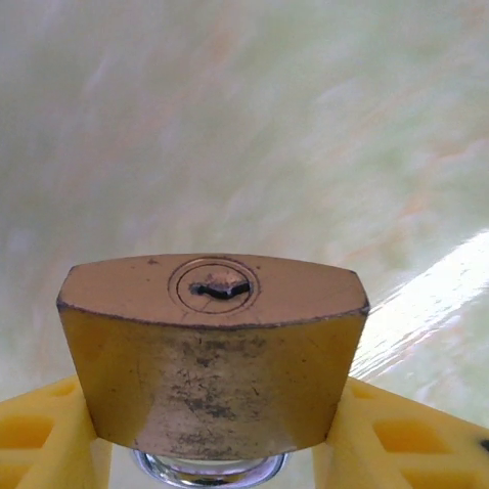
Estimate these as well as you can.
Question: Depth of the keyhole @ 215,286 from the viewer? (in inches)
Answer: 2.5 inches.

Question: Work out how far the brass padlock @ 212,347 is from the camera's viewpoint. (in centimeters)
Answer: 5.9 centimeters.

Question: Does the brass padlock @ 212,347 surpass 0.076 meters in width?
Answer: No.

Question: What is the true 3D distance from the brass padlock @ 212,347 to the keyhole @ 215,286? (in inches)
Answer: 0.4 inches.

